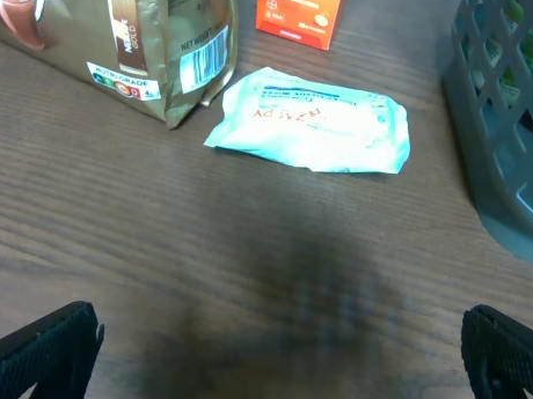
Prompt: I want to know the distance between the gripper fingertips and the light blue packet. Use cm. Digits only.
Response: 16.0

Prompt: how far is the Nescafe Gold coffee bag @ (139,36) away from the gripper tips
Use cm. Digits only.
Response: 17.2

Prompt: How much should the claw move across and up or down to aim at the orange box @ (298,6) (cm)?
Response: right 1.5, then up 7.4

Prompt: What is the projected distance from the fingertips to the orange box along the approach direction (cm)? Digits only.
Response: 26.6

